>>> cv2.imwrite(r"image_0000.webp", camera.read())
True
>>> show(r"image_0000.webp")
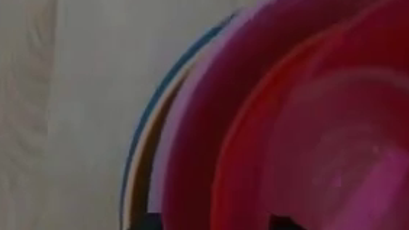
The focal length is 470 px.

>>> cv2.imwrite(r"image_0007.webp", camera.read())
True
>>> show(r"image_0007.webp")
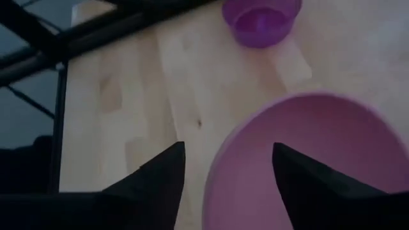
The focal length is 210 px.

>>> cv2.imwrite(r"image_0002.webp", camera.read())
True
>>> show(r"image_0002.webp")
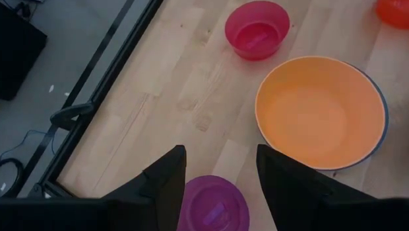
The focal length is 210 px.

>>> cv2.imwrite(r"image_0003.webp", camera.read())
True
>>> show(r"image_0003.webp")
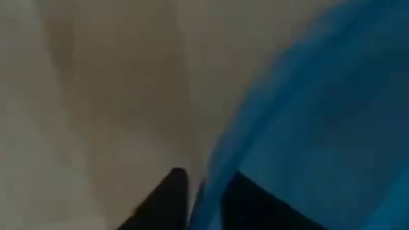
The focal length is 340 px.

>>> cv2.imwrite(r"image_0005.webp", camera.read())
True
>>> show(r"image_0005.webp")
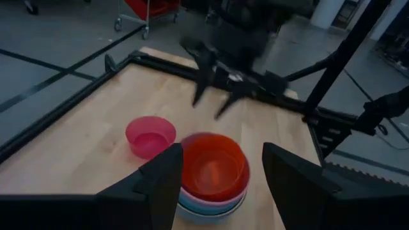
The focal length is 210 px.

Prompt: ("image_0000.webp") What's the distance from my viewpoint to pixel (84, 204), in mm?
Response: 226 mm

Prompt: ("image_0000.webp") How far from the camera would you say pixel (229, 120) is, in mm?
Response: 125 mm

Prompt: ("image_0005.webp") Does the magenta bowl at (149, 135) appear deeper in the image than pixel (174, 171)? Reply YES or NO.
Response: YES

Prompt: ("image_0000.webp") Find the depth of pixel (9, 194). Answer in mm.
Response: 223 mm

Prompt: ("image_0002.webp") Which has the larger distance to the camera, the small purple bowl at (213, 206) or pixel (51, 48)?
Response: Pixel (51, 48)

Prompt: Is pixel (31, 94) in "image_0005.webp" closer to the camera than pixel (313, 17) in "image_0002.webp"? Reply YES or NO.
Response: NO

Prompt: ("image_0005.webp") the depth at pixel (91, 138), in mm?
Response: 498 mm

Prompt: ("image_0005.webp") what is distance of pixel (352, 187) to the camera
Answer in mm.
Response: 62 mm

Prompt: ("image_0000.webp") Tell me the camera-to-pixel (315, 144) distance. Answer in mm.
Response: 143 mm

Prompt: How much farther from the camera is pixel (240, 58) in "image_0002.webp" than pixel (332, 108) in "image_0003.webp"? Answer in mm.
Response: 312 mm

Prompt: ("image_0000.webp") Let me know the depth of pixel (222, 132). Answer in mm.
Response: 124 mm

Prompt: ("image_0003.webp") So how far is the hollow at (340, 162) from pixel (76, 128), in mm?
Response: 100 mm

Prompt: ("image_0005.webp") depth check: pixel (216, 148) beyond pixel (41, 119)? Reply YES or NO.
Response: NO

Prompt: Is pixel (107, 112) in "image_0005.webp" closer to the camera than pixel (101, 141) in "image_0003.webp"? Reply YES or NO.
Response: NO

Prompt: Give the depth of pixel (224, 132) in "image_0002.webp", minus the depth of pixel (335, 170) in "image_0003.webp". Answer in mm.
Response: 261 mm

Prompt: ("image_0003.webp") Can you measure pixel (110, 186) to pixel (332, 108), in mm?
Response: 88 mm

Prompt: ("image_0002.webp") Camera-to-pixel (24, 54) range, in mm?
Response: 1626 mm

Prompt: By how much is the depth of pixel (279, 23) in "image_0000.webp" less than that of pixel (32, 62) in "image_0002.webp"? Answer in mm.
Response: 1563 mm

